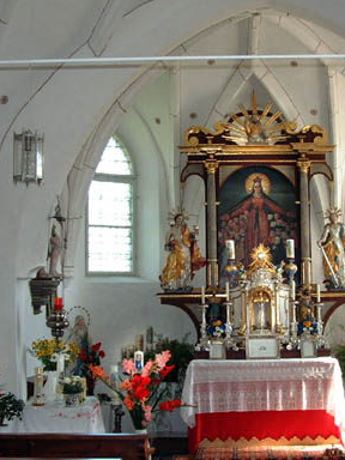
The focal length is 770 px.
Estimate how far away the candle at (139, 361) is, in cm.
813.3
